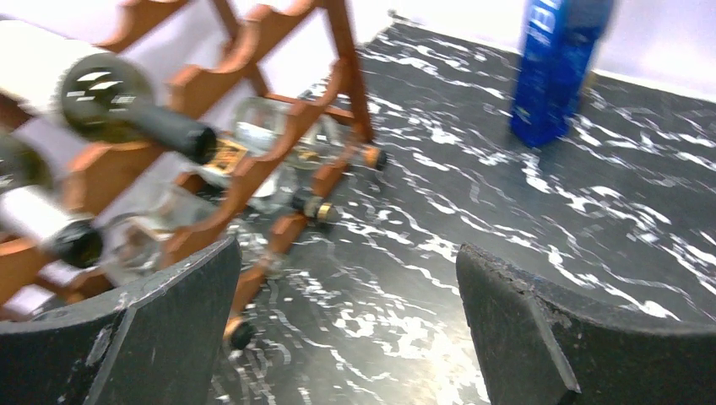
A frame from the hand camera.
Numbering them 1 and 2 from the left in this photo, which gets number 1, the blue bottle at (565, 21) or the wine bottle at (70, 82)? The wine bottle.
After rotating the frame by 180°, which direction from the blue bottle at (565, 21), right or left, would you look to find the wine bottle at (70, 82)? Right.
